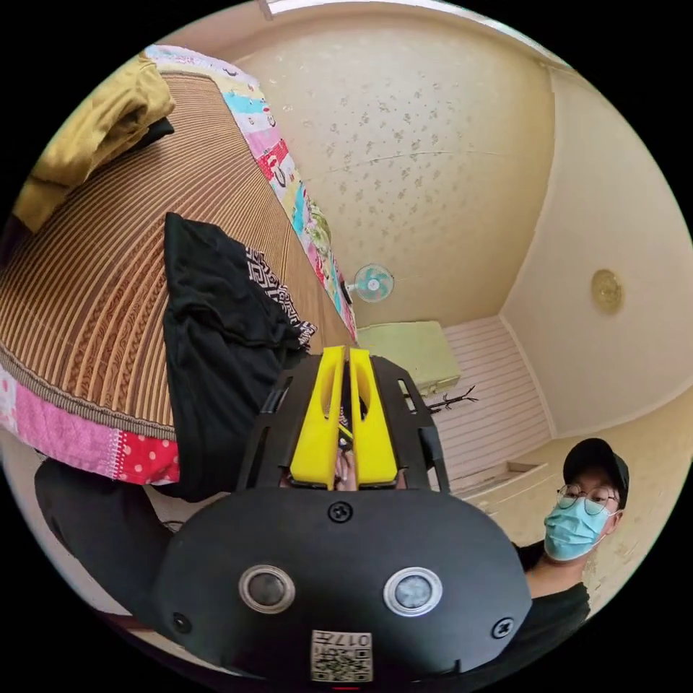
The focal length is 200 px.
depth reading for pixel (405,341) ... 2.74 m
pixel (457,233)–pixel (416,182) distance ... 0.71 m
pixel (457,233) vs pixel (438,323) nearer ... pixel (457,233)
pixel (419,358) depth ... 2.64 m
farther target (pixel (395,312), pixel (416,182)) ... pixel (395,312)
